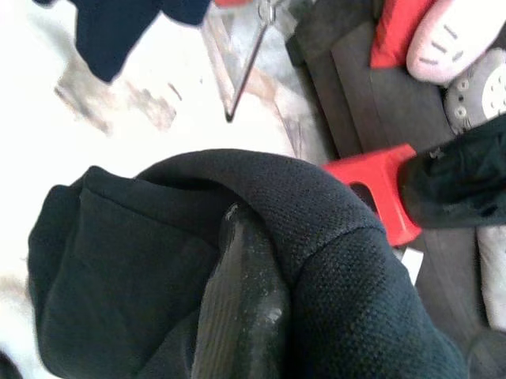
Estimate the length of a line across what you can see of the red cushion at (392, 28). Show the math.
Physical span ≈ 11.3 cm
Endpoints: (378, 21), (411, 37)
Span in the image = √((411 - 378)² + (37 - 21)²) = 37 px
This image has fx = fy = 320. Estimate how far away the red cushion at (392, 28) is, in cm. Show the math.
Depth = focal length × physical span / span in the image = 320 × 11.3 / 37 = 97.7 cm
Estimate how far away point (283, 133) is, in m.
1.241
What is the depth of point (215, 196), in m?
0.102
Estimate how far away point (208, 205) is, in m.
0.103
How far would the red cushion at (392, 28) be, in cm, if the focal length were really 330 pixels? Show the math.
Depth = focal length × physical span / span in the image = 330 × 11.3 / 37 = 100.8 cm
